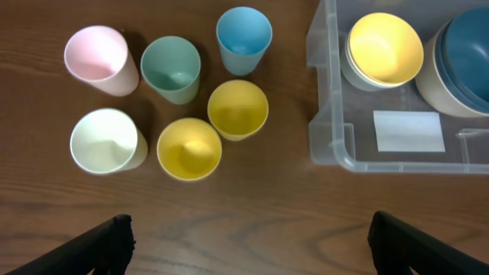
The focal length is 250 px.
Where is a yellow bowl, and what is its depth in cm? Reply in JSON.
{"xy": [238, 102], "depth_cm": 37.4}
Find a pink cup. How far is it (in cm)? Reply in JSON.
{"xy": [99, 62], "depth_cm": 36.0}
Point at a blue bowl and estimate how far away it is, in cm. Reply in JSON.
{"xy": [466, 42], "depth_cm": 39.7}
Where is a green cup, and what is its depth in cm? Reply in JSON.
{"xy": [170, 60], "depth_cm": 36.5}
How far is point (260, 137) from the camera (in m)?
0.400
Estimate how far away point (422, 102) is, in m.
0.433
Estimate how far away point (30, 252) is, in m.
0.336
